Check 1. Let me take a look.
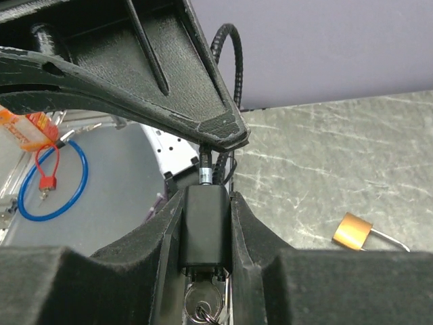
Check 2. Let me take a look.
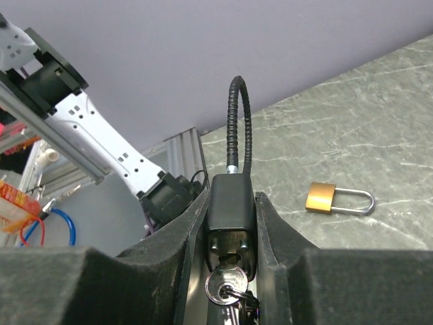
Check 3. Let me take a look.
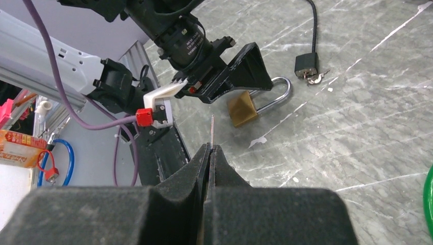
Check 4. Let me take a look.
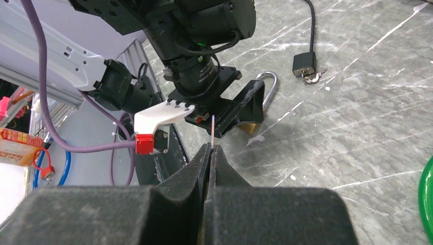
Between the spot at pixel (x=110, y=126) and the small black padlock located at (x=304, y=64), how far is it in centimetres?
Approximately 50.0cm.
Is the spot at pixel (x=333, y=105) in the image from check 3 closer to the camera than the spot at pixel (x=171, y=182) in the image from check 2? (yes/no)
Yes.
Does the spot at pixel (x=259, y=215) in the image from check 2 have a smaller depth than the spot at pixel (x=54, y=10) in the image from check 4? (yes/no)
Yes.
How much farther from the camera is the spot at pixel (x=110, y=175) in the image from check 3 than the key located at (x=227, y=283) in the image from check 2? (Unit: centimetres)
43.1cm.
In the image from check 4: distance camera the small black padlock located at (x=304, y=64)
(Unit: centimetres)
Approximately 34.4cm.
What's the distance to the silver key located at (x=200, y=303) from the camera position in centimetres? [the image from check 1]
Approximately 10.0cm.
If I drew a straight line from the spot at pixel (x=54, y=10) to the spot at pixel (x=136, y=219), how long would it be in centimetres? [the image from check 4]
Approximately 74.4cm.
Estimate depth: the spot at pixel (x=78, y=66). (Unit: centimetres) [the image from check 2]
Approximately 65.2cm.
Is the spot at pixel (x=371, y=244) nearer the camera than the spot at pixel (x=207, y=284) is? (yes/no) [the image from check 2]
No.
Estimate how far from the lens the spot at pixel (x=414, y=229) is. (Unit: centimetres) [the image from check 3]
Approximately 22.6cm.
